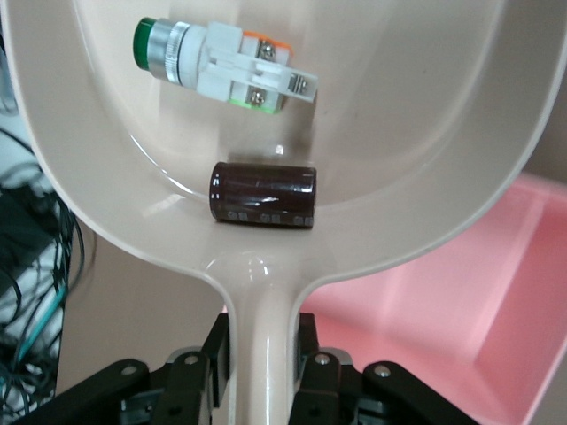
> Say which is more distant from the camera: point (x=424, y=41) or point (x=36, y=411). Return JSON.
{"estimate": "point (x=424, y=41)"}
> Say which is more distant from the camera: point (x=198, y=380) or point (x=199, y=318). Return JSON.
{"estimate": "point (x=199, y=318)"}
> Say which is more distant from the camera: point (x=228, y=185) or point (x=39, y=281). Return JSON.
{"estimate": "point (x=39, y=281)"}
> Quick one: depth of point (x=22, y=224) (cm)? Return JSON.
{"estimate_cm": 47.1}
